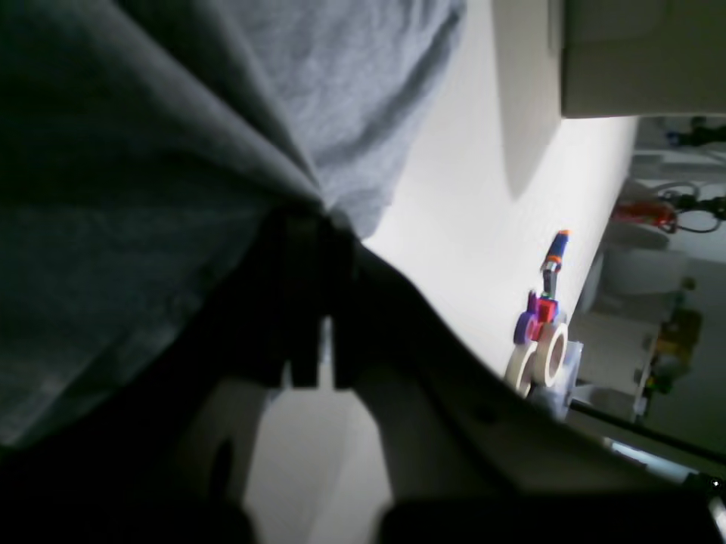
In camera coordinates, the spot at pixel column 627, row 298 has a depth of 3.338m.
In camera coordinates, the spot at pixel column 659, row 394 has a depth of 3.457m.
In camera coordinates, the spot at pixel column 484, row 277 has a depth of 0.510m.
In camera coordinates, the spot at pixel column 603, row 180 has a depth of 1.116m.
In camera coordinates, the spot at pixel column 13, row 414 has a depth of 0.114m.
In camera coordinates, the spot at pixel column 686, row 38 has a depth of 0.487m.
